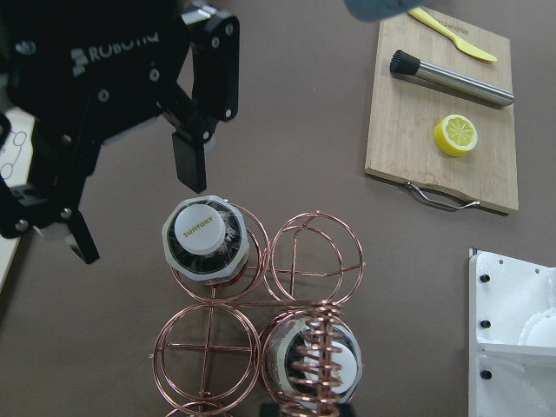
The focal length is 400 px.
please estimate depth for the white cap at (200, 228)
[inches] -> 11.2
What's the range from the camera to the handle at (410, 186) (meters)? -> 0.561
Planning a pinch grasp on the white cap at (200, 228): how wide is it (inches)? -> 1.3
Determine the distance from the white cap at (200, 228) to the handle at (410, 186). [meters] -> 0.368
